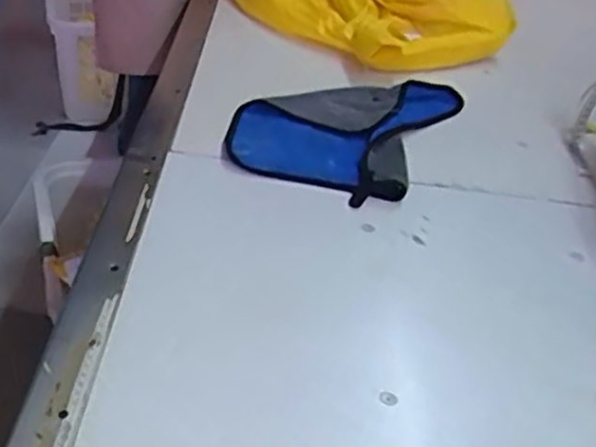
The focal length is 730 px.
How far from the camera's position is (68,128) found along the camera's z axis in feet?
8.425

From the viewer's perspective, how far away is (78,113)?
258.4cm

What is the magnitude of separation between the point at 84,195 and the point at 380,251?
99.5cm

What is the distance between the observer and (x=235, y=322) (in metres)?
0.746

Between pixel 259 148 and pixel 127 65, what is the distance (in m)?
0.624

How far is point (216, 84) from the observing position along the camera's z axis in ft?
4.467

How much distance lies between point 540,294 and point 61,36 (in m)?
2.121

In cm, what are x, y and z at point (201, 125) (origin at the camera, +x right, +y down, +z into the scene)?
(-18.5, -18.8, 139.2)

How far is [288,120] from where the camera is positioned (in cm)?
102.0

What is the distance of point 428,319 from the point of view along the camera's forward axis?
775 mm

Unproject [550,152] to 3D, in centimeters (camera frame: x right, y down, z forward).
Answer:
(35.0, -10.2, 112.0)

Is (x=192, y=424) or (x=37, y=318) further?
(x=37, y=318)

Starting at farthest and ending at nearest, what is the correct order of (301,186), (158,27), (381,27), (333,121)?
1. (158,27)
2. (381,27)
3. (333,121)
4. (301,186)

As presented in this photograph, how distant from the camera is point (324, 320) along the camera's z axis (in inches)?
29.90

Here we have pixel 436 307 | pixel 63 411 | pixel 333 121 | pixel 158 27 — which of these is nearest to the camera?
pixel 63 411

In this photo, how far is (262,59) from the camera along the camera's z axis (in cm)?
128.2

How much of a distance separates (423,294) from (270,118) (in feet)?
1.167

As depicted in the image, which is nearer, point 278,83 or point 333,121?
point 333,121

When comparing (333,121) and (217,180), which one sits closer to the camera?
(217,180)

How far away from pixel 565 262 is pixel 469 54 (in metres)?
0.538

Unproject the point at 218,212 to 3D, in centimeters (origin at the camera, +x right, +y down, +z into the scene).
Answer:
(-9.6, -1.4, 88.0)

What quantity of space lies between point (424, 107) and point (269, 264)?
452 millimetres

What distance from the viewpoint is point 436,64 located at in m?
1.321
